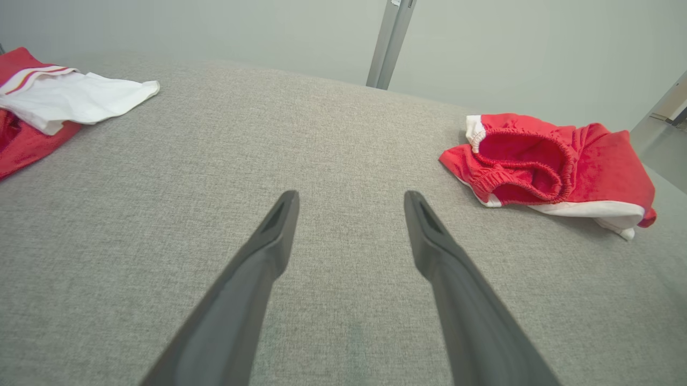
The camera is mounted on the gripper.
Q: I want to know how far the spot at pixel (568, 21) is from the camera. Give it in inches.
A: 27.1 in.
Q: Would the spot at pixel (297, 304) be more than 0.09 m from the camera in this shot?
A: Yes.
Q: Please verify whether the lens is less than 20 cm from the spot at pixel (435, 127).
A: No.
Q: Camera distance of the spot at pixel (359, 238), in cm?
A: 19.2 cm.
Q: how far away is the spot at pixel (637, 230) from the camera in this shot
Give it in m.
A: 0.280 m.
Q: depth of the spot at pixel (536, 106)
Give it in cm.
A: 85.2 cm.
